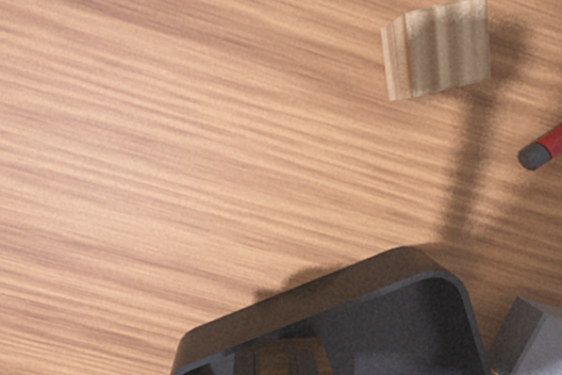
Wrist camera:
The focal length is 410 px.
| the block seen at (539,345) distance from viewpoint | 20.6 centimetres |
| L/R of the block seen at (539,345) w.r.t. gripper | Right |
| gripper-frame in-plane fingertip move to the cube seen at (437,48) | Right: 6.3 centimetres, up: 12.9 centimetres |
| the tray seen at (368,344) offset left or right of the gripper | Right: 5.6 centimetres |
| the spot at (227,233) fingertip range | 7.1 centimetres |
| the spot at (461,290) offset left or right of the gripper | Right: 8.5 centimetres |
